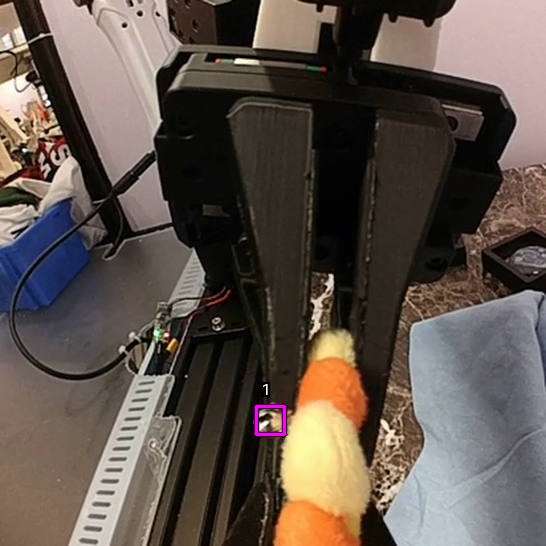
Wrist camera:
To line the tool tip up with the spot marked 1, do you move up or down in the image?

Go up.

